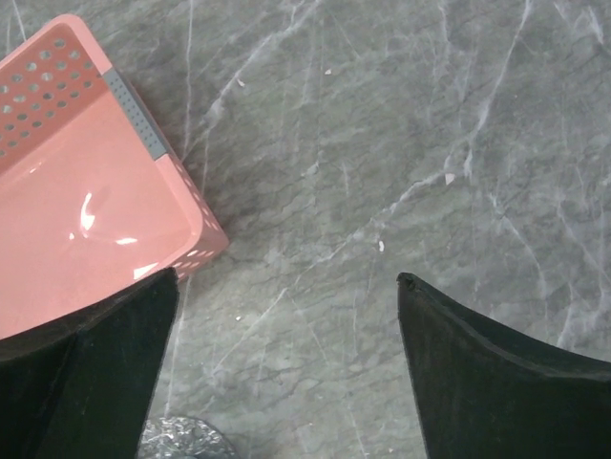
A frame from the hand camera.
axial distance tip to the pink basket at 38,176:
205 millimeters
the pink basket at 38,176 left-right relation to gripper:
left
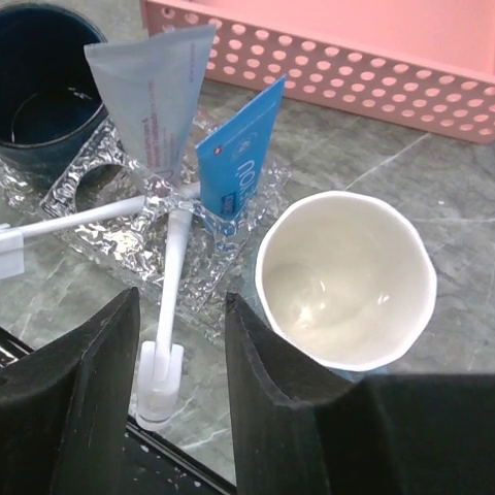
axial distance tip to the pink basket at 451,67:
170 millimeters
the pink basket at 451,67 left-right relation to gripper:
right
